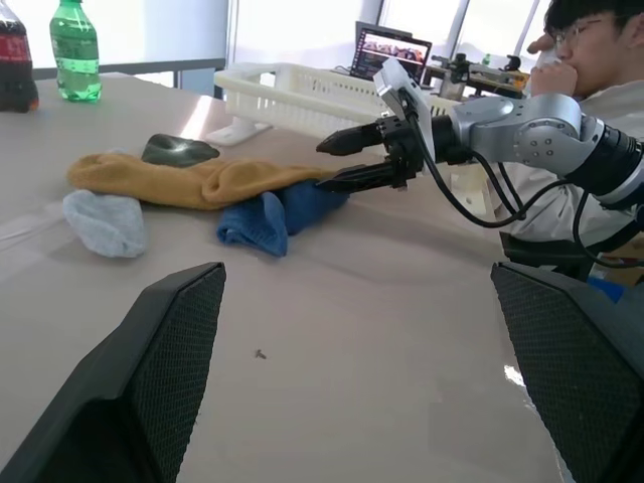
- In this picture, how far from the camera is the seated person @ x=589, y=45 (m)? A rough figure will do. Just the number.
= 0.79
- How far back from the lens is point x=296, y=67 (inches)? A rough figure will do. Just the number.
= 28
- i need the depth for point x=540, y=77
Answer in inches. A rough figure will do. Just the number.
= 30
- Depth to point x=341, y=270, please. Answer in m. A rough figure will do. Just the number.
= 0.34
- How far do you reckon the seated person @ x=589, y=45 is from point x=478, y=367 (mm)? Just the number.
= 829
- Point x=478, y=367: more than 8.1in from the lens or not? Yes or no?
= Yes
